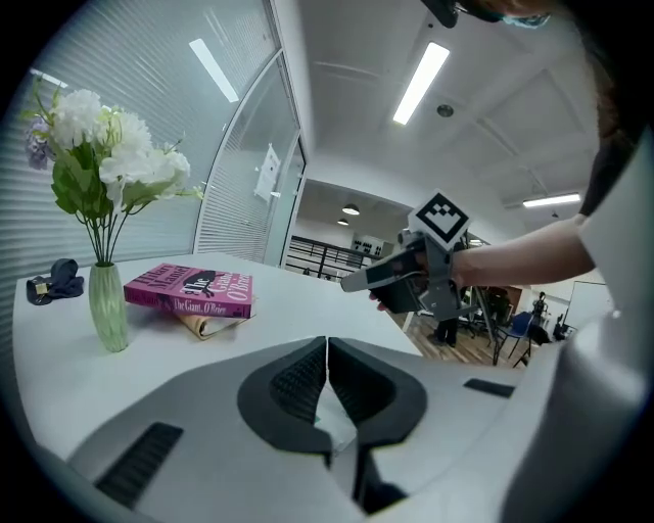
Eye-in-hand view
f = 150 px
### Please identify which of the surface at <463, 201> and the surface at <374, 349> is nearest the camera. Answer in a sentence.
The surface at <374, 349> is nearer.

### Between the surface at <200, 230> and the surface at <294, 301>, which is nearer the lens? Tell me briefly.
The surface at <294, 301>, it seems.

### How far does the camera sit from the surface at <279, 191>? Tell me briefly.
About 1703mm from the camera.

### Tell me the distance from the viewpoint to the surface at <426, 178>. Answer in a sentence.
It's roughly 2630mm from the lens.

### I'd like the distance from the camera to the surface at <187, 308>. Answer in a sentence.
I'd say 202mm.

